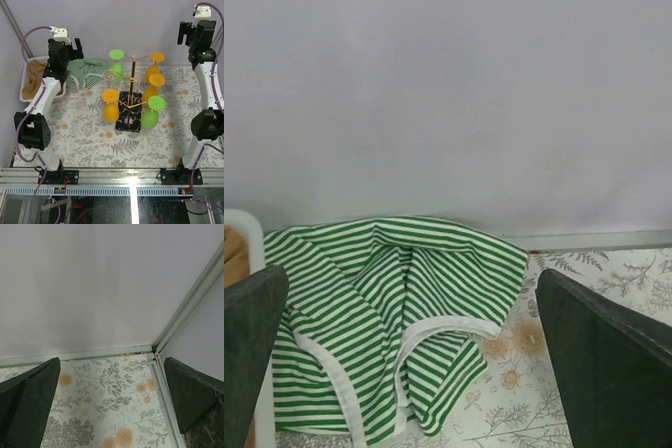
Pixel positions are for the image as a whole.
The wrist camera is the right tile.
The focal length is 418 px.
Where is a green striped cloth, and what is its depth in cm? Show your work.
Position in the image: (394, 316)
Opposite edges: (393, 218), (406, 421)
Size in pixels = √((406 - 393)² + (421 - 218)²) = 203 px
True size ≈ 21.8 cm
Distance from the camera = focal length · true size / size in pixels = 418 · 21.8 / 203 = 44.9 cm
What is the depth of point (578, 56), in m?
0.334
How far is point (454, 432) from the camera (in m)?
0.411
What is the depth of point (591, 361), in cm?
10.5
